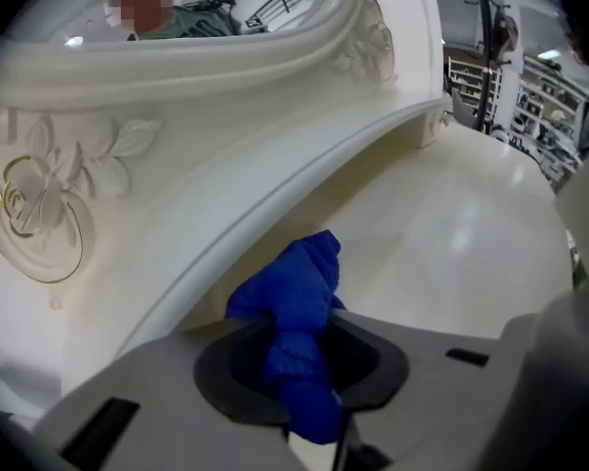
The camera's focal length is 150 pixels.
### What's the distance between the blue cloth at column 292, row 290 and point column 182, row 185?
About 0.127 m.

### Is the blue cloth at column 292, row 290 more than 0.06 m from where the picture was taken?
Yes.

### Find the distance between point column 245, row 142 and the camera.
Close to 0.136 m.

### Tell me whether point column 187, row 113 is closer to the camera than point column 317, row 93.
Yes.

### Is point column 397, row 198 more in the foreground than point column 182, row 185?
No.

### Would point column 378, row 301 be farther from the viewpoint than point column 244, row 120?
No.

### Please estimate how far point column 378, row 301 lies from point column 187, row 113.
Best guess: 0.226 m.

